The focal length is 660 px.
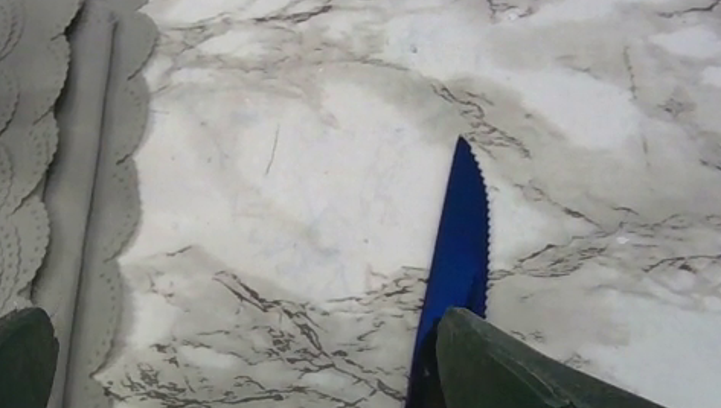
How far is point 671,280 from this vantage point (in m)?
0.21

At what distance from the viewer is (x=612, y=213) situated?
225 mm

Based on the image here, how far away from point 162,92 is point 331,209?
0.08 meters

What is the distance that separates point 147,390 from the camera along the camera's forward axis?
189mm

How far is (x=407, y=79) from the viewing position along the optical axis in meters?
0.25

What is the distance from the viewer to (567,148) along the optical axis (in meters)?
0.24

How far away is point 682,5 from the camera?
0.880ft

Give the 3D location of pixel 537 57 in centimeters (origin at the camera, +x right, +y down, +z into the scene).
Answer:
(6.3, -5.3, 25.5)

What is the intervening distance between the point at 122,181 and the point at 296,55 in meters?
0.08

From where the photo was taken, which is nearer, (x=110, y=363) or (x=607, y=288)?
(x=110, y=363)

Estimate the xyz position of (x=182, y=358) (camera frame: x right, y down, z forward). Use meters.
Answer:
(-0.054, 0.047, 0.195)

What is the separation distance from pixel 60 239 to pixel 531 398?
0.16 metres

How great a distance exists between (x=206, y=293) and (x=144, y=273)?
0.02 metres

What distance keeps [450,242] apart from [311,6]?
0.11m

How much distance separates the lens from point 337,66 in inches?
9.82

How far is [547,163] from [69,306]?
16.3cm

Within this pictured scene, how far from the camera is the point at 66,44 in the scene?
0.761 feet

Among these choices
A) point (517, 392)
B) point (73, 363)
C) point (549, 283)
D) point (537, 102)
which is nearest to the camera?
point (517, 392)

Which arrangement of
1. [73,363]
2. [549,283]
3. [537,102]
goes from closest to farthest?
[73,363]
[549,283]
[537,102]

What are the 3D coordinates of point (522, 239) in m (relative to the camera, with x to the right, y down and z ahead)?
(0.050, 0.012, 0.219)

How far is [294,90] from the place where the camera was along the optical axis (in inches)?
9.60

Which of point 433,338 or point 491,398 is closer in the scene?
point 491,398

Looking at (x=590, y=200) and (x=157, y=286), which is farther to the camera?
(x=590, y=200)
